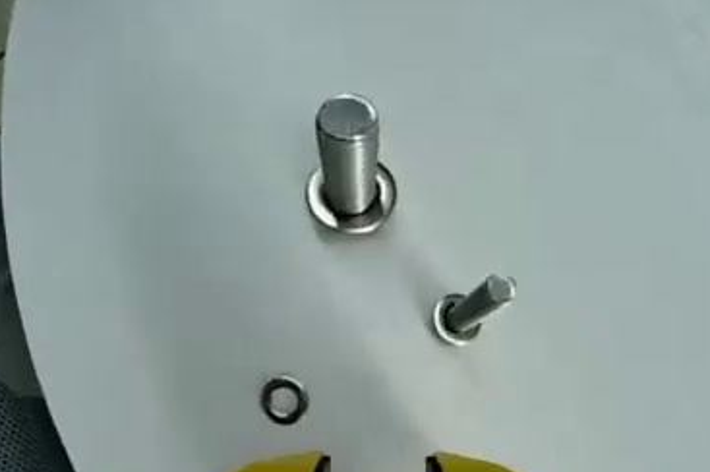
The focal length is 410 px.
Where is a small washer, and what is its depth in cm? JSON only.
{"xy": [281, 383], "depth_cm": 15.7}
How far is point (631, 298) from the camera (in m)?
0.169
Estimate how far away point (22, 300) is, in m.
0.164
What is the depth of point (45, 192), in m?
0.180
